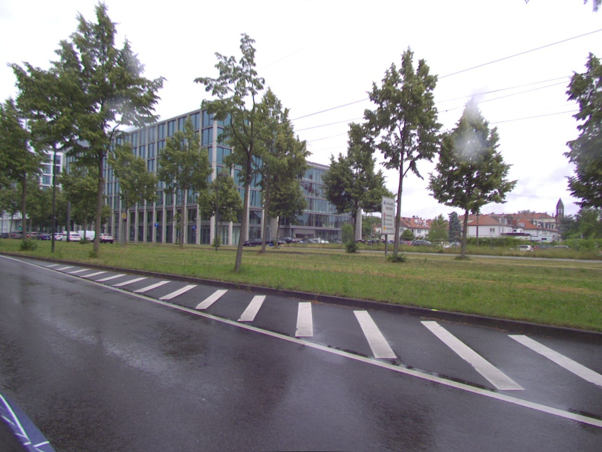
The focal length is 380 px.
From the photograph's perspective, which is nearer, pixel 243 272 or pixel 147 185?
pixel 243 272

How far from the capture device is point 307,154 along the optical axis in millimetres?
26380

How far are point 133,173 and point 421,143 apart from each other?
28.3m

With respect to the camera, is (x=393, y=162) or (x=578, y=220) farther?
(x=578, y=220)

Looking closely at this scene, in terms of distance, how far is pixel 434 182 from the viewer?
30.5m

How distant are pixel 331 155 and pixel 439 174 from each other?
964 cm

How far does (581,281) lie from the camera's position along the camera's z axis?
37.2 ft

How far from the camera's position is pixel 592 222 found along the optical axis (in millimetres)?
63246

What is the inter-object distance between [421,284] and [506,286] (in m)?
2.29

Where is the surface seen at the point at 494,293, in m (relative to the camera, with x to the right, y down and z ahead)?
(4.37, 1.48, 8.40)

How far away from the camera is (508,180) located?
93.9 feet

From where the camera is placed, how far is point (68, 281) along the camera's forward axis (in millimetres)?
10548

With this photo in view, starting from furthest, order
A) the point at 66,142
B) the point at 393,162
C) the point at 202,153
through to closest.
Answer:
1. the point at 202,153
2. the point at 393,162
3. the point at 66,142

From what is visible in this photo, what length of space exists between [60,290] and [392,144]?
1782 cm

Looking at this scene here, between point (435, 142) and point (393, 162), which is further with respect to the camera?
point (393, 162)

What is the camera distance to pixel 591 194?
23.8 metres

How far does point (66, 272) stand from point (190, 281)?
5.50 m

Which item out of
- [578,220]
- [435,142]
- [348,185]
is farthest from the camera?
[578,220]

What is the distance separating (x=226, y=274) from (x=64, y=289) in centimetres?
404

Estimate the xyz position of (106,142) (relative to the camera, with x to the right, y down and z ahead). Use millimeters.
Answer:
(-8082, -3363, 15789)

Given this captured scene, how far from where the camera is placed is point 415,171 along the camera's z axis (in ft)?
66.7

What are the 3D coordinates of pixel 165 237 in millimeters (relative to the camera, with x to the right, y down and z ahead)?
(-27689, 2184, 77418)

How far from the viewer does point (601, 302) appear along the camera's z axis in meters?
7.55
